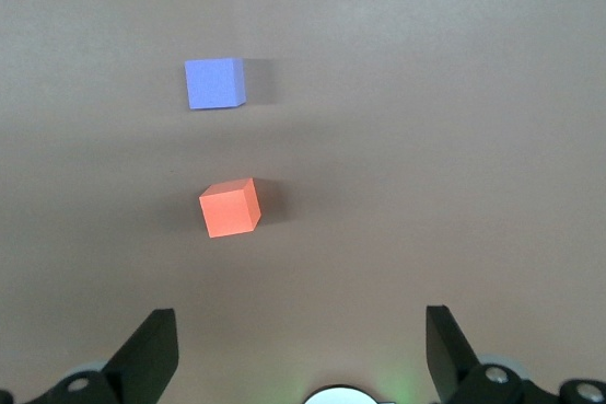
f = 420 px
If you spun the picture half a turn, which of the orange block at <231, 209> or the blue block at <213, 80> would sit lower in the frame?
[A] the orange block
[B] the blue block
[B]
If the photo is rotated 90 degrees clockwise, which ends up farther right: the blue block at <213, 80> or the orange block at <231, 209>?
[A] the orange block
[B] the blue block
[B]
